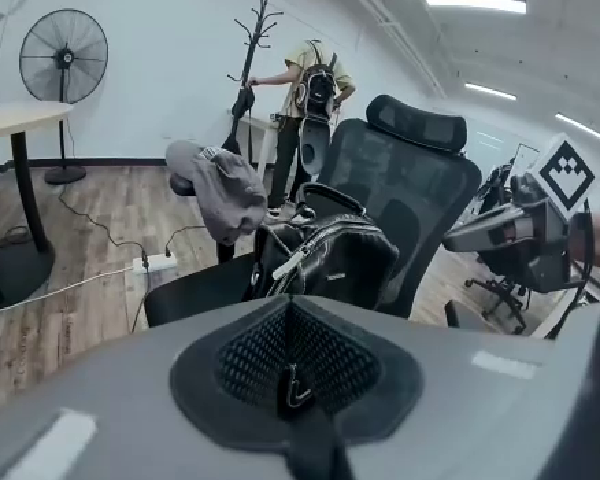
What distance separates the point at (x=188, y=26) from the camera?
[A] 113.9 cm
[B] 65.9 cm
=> A
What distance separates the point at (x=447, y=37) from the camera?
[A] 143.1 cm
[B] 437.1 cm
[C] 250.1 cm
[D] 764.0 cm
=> C
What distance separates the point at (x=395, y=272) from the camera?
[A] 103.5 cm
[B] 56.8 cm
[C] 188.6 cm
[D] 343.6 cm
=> B
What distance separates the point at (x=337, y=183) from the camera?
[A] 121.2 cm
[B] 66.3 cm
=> B
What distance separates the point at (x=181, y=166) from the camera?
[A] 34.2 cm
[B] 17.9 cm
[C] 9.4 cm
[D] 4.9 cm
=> A
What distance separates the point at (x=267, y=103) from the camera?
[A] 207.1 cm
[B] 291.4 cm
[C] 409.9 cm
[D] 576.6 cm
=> A
